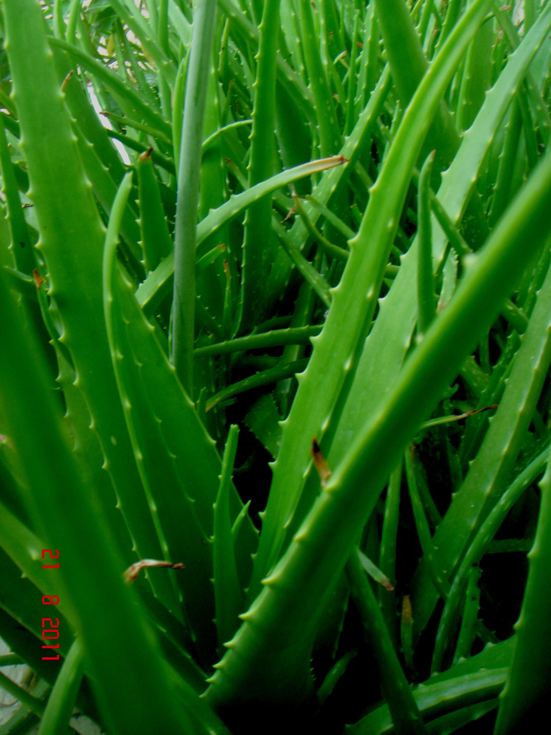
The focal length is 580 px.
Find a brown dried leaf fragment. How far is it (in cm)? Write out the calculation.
Pixel: (145, 564)
Endpoints: (123, 574), (184, 564)
Span in the image = √((184 - 123)² + (574 - 564)²) = 62 px
True span ≈ 4.5 cm
Distance = focal length · true span / span in the image = 580 · 4.5 / 62 = 42.1 cm
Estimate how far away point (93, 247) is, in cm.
51.6
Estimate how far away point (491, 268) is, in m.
0.273
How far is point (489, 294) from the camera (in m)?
0.280
